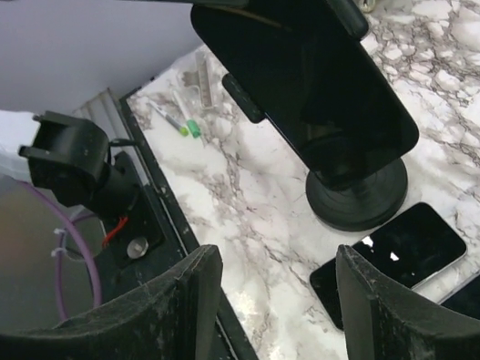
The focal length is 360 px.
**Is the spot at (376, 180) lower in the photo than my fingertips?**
no

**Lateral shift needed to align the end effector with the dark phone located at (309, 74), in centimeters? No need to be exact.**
2 centimeters right

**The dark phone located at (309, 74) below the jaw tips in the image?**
no

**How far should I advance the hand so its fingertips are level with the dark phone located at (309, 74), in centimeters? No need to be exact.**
12 centimeters

